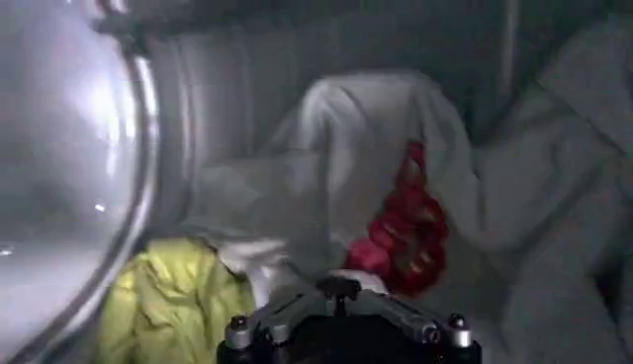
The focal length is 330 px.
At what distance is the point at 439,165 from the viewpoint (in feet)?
0.784

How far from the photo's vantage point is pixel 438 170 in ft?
0.785

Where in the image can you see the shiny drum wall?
(58, 168)

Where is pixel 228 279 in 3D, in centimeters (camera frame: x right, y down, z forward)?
(-8.4, 8.8, 30.9)

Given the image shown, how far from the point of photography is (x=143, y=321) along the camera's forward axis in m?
0.314

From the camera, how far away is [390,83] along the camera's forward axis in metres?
0.267

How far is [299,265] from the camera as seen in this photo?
1.005 feet

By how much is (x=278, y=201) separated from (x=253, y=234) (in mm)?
45

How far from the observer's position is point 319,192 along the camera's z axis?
0.301m

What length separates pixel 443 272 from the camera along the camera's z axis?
0.245m

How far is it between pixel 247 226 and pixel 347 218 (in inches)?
4.57

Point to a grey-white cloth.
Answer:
(366, 148)

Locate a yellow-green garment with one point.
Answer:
(172, 301)

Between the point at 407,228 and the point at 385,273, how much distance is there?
40mm

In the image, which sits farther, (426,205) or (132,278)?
(132,278)

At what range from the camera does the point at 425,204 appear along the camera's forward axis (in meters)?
0.246

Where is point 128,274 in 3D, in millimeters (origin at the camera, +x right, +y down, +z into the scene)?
(-204, 95, 349)

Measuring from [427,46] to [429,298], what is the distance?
20.3cm
